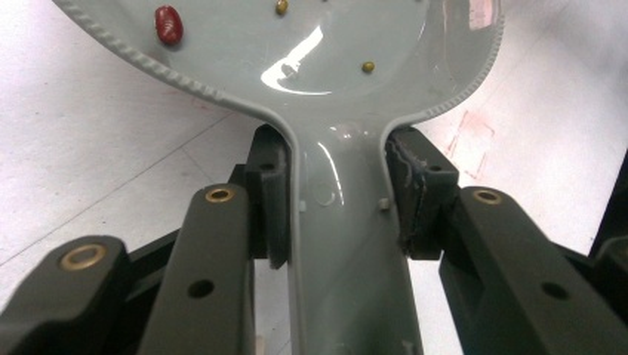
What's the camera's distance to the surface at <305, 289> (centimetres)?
~7.8 centimetres.
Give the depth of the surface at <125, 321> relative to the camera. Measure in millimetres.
~57 millimetres.
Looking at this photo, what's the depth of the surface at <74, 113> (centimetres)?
~13.4 centimetres.
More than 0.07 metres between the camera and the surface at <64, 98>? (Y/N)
Y.
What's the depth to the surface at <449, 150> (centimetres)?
~19.1 centimetres.
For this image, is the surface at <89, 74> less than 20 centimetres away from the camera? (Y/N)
Y.
